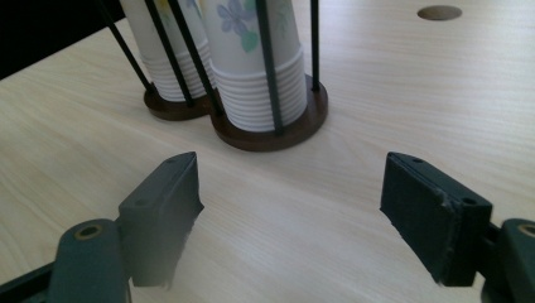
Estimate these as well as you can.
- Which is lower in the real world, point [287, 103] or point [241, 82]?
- Point [287, 103]
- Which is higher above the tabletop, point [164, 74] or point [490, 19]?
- Point [164, 74]
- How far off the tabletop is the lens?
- About 160 mm
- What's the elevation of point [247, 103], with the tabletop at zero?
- About 41 mm
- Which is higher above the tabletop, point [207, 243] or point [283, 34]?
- Point [283, 34]
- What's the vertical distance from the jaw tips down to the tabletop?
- About 73 mm
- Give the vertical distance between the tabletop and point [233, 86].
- About 55 mm
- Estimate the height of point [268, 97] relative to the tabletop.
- About 45 mm
